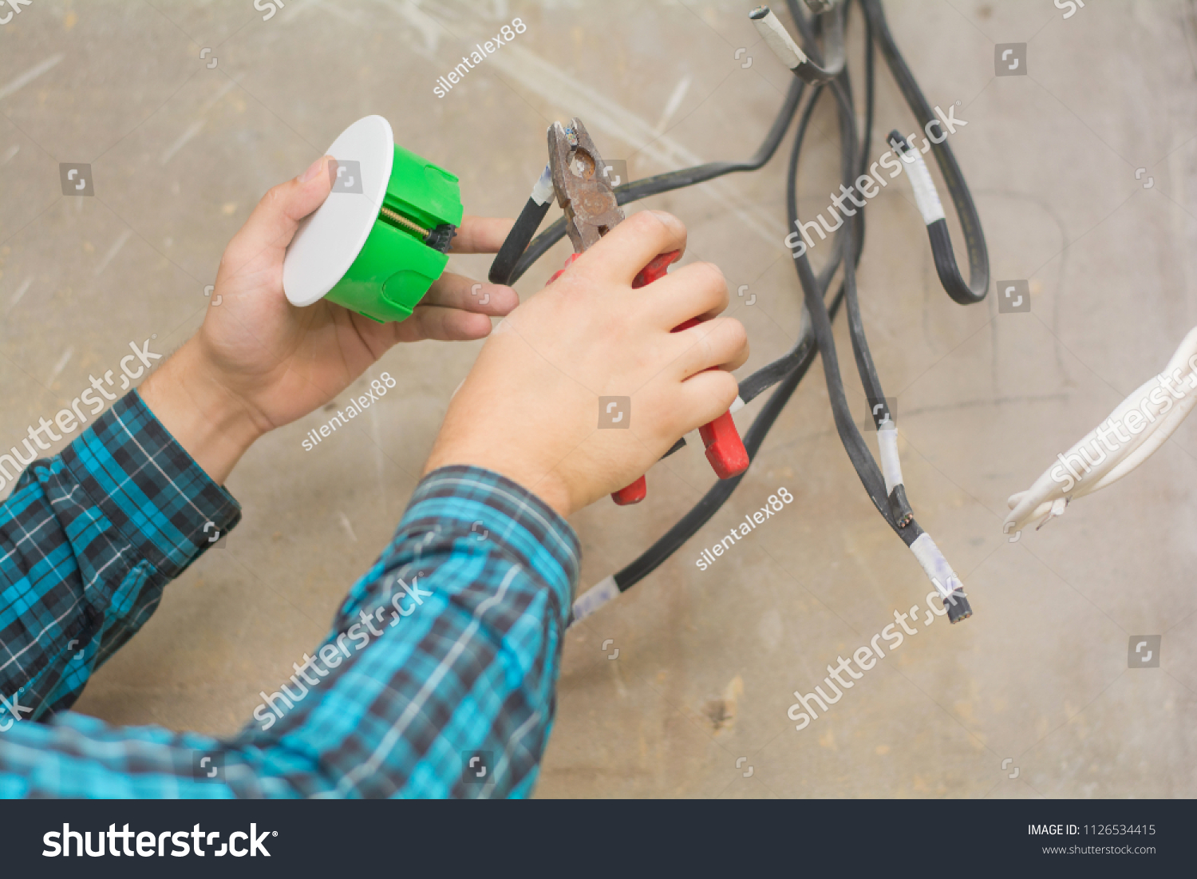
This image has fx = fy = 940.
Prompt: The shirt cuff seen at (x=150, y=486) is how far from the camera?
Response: 43.4 cm.

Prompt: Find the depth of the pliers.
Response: 38.8 cm.

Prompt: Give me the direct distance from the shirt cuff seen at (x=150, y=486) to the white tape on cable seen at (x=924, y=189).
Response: 39.3 cm.

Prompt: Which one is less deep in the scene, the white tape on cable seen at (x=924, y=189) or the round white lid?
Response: The round white lid.

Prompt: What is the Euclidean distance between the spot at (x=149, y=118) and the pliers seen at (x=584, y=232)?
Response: 33.3 cm.

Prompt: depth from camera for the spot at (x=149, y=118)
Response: 56.2 cm.

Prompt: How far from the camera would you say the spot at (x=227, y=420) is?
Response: 45.2 cm.

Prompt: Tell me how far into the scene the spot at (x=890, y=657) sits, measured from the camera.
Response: 50.9 cm.

